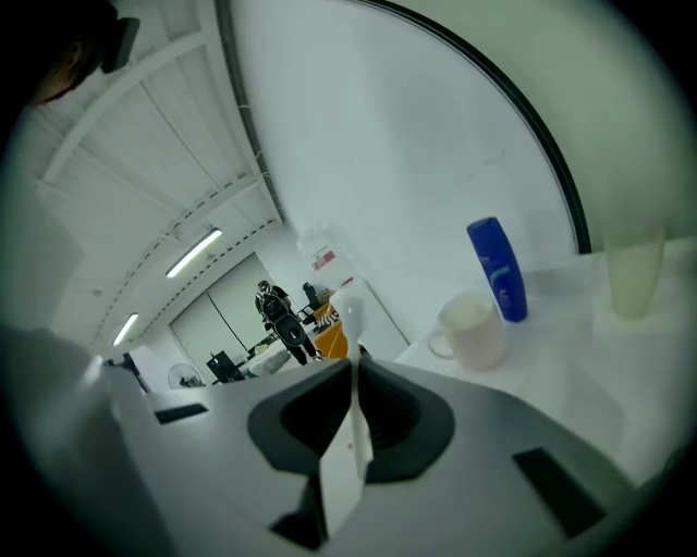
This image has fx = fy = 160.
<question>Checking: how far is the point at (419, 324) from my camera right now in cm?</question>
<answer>~82.7 cm</answer>
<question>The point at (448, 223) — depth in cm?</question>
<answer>~34.1 cm</answer>
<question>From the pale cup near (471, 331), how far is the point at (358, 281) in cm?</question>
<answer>~98.2 cm</answer>
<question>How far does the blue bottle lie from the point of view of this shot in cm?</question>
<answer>~19.3 cm</answer>
